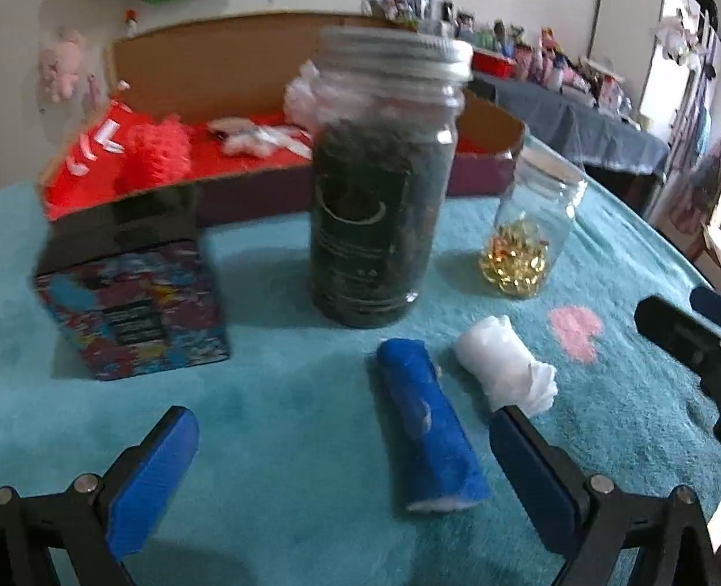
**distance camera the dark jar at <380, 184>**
It's 11.8 cm away.

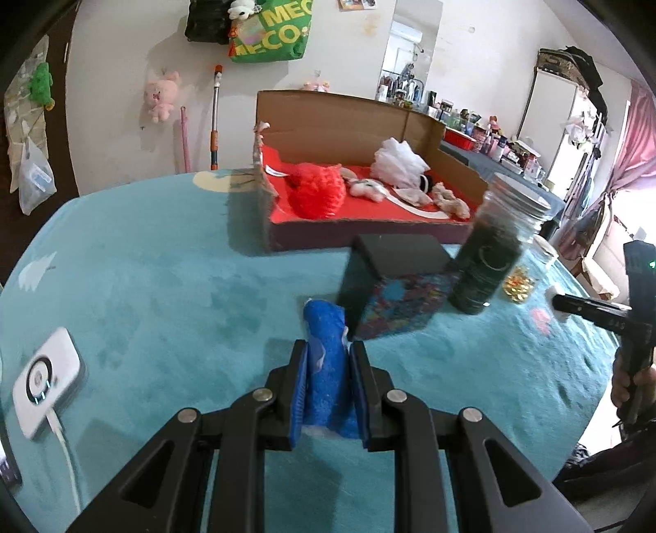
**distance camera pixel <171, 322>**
It's 16.1 cm away.

